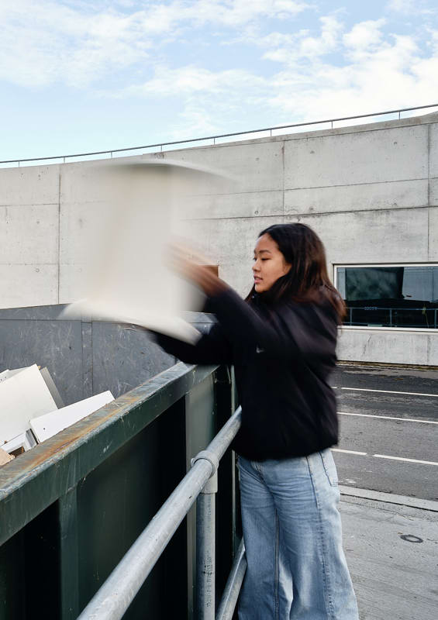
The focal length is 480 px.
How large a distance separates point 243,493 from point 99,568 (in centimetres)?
93

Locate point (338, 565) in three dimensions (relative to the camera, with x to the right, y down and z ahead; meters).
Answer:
(0.44, 0.95, 1.79)

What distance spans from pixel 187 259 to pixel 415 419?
6.99 metres

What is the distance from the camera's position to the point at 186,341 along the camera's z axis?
174 cm

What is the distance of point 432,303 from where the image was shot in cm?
1215

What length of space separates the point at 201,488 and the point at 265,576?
3.12 ft

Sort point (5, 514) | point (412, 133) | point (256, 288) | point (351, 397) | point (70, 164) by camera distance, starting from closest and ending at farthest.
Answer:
1. point (5, 514)
2. point (256, 288)
3. point (351, 397)
4. point (412, 133)
5. point (70, 164)

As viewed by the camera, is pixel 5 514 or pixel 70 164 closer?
pixel 5 514

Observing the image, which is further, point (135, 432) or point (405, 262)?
point (405, 262)

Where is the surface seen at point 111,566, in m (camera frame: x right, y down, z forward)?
(-0.27, 0.64, 1.20)

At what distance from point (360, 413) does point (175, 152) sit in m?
9.79

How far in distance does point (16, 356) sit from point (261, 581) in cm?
226

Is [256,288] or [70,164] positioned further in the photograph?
[70,164]

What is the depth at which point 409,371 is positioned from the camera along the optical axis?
38.8 feet

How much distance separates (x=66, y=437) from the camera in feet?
3.24

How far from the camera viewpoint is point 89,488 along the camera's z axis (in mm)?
1092

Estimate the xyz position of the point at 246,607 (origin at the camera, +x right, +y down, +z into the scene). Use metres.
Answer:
(0.12, 1.30, 2.10)

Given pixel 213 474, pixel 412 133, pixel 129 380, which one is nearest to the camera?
pixel 213 474

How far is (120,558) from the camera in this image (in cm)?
126

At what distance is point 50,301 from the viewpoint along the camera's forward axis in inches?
610

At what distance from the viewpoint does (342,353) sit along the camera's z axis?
43.1 feet

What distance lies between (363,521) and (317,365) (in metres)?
2.47

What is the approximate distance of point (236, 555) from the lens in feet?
7.66
